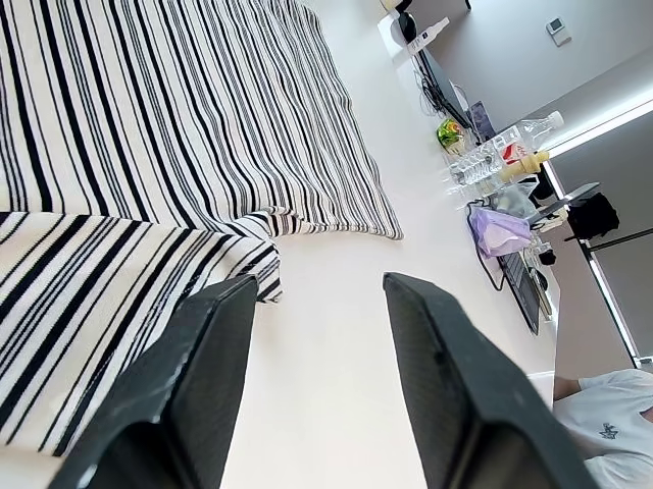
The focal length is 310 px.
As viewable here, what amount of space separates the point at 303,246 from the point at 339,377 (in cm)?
9.8

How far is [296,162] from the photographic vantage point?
268mm

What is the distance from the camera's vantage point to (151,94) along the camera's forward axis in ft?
0.59

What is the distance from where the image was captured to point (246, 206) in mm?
202

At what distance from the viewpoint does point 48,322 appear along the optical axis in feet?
0.36

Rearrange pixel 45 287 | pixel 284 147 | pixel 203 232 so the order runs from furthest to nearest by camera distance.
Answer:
pixel 284 147
pixel 203 232
pixel 45 287

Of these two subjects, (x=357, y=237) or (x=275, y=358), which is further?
(x=357, y=237)

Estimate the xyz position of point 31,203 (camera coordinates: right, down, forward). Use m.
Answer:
(-0.113, -0.023, 0.118)

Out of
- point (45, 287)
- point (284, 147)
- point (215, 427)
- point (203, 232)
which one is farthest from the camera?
point (284, 147)

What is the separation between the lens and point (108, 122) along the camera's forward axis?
155mm

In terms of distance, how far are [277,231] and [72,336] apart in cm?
12.6

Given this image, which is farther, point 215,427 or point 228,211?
point 228,211

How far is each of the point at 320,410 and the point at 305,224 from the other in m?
0.13

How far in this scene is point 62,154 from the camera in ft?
0.44

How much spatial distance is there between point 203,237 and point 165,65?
0.12 metres

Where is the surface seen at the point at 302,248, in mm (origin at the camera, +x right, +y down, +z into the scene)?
(-17, -11, 232)

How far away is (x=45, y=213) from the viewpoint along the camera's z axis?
0.12m

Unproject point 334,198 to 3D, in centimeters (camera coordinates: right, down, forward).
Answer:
(0.9, -6.0, 28.6)

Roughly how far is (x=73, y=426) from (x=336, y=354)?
0.15 meters

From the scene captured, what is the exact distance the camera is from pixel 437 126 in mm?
785

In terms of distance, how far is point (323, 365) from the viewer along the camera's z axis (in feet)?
0.68
